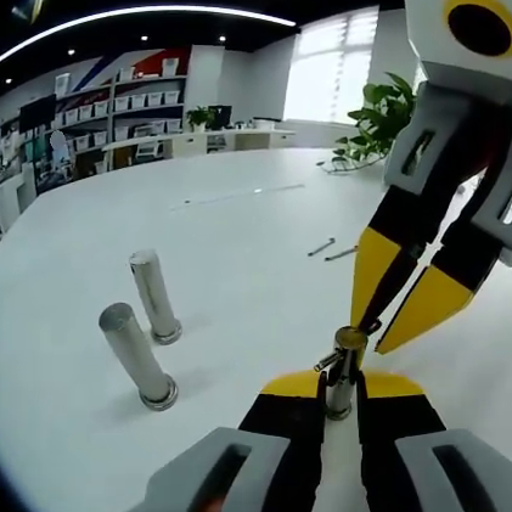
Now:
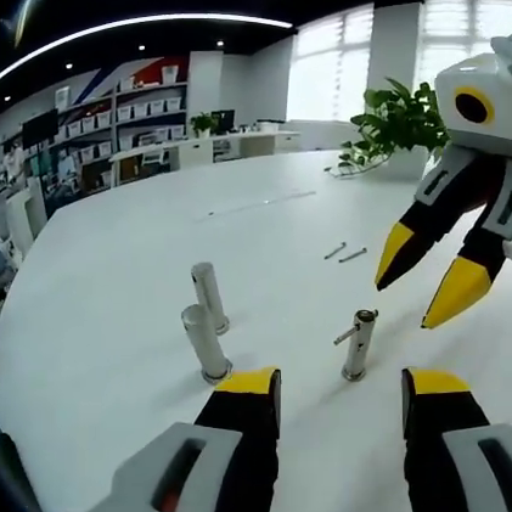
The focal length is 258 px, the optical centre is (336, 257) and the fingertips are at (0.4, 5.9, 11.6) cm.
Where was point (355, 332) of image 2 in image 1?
[338, 359]
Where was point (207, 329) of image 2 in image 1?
[134, 338]
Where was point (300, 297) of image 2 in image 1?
[273, 301]
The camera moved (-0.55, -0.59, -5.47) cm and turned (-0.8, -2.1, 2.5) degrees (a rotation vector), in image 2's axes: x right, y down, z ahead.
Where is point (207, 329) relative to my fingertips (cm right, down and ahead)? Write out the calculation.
In image 1: (134, 338)
Lens distortion: too large to triangulate
Estimated depth ≈ 14.4 cm
Right of the camera ≈ -8.2 cm
Down from the camera ≈ 4.6 cm
From the fingertips = (right, down, depth) - fingertips = (-8.2, 4.6, 14.4) - (0.4, 5.9, 11.6) = (-8.6, -1.3, 2.8) cm
Between the fingers? no
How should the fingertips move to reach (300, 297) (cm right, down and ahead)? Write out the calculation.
In image 1: (273, 301)
Lens distortion: too large to triangulate
Estimated depth ≈ 26.7 cm
Right of the camera = (x - centre x) · depth / focal length = (300 - 336) · 26.7 / 258 = -3.7 cm
Down from the camera = (y - centre y) · depth / focal length = (297 - 257) · 26.7 / 258 = 4.1 cm
From the fingertips = (right, down, depth) - fingertips = (-3.7, 4.1, 26.7) - (0.4, 5.9, 11.6) = (-4.1, -1.8, 15.1) cm
Between the fingers? no
